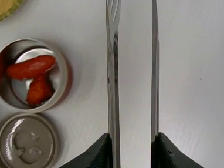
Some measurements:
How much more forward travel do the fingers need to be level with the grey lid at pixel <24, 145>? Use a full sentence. Only counting the approach direction, the grey lid at pixel <24, 145> is forward of the fingertip plane by 4.8 inches.
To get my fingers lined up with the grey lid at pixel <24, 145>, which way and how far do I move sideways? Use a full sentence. For the fingers to line up with the grey lid at pixel <24, 145>, the hand should shift 7.7 inches to the left.
